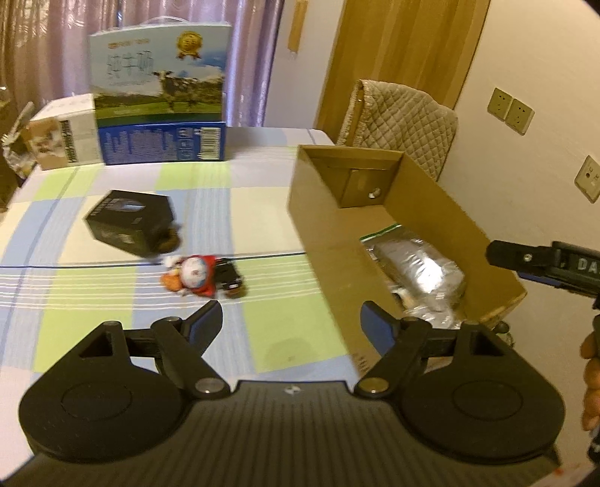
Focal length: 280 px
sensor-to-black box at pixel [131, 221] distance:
0.324 meters.
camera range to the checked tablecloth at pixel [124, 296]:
0.308 meters.
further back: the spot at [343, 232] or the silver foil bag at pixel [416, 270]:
The silver foil bag at pixel [416, 270].
